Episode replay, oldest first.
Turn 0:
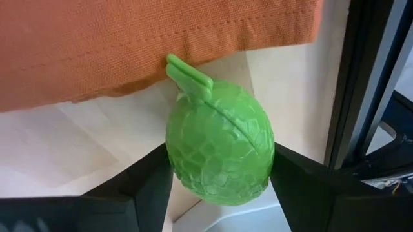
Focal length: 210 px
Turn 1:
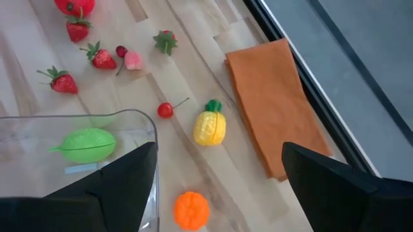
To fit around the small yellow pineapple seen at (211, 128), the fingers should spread 1.8 inches.
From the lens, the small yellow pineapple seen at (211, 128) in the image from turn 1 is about 12.3 inches away.
